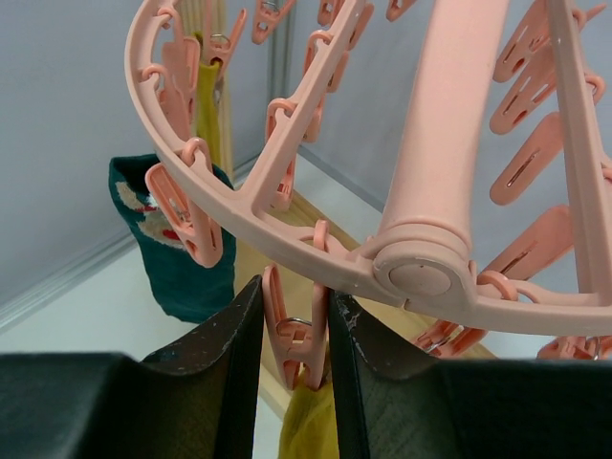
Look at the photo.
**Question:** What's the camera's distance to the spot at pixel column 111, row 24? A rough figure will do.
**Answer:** 41 centimetres

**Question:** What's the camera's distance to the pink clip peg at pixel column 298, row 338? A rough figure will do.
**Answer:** 14 centimetres

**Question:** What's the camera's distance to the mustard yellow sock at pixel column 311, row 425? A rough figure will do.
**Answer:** 15 centimetres

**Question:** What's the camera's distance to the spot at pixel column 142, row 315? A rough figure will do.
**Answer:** 50 centimetres

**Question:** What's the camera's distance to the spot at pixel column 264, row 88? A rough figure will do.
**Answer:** 68 centimetres

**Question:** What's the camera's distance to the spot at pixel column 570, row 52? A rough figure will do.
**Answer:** 17 centimetres

